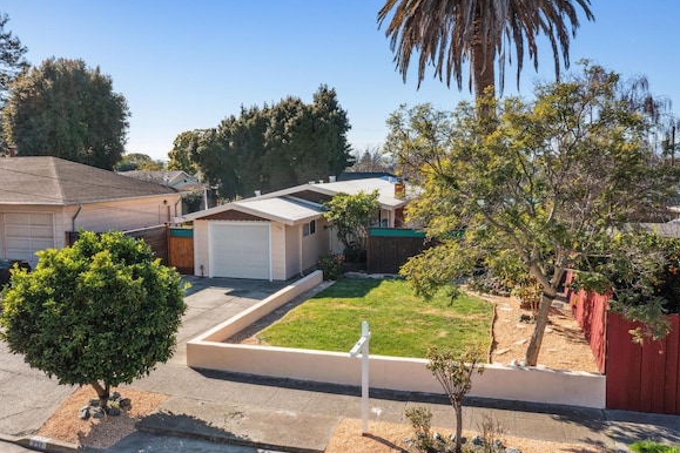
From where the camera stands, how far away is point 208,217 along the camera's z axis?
18330mm

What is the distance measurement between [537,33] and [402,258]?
28.2 feet

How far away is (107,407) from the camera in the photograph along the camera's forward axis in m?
7.94

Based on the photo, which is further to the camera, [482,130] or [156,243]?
[156,243]

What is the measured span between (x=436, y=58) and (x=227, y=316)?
1050cm

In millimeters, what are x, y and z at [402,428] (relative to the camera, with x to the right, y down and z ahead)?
(881, 2868, 7256)

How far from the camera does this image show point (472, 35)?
47.5 feet

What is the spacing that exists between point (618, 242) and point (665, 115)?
482 centimetres

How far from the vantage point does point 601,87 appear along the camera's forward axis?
7568 millimetres

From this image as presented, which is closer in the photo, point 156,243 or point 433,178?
point 433,178

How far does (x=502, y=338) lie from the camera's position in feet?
37.7

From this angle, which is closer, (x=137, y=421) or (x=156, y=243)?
(x=137, y=421)

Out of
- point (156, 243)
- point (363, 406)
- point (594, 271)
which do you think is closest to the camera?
point (363, 406)

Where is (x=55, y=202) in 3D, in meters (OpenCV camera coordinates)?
(-9.64, -0.82, 17.18)

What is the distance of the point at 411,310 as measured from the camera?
13.7m

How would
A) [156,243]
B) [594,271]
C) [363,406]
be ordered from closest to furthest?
[363,406] → [594,271] → [156,243]

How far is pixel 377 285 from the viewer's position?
55.4 ft

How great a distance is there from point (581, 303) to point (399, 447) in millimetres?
7355

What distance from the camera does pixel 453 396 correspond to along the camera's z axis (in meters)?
6.56

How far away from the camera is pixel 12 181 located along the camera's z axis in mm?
19978

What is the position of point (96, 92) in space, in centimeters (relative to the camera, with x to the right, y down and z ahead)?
(-1777, -983, 3693)

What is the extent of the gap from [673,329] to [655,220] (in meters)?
1.67

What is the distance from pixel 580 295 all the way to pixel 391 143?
6910 mm
